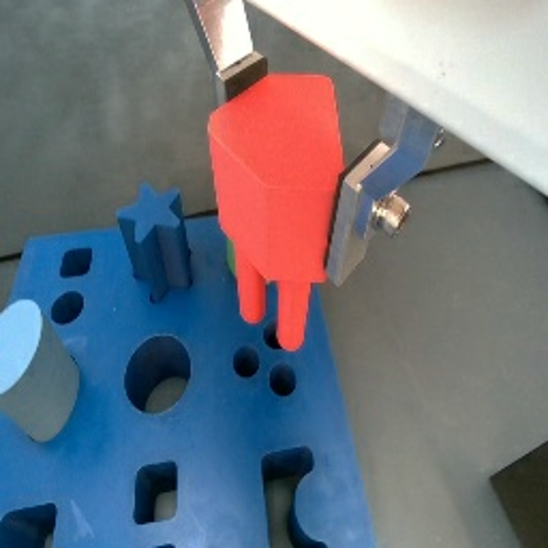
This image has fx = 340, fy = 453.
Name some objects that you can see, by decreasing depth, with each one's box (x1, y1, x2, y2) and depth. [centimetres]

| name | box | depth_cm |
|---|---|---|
| blue star-shaped block | [118, 182, 191, 302] | 21.8 |
| blue board with holes | [0, 218, 375, 548] | 20.4 |
| light blue cylinder | [0, 300, 79, 441] | 17.6 |

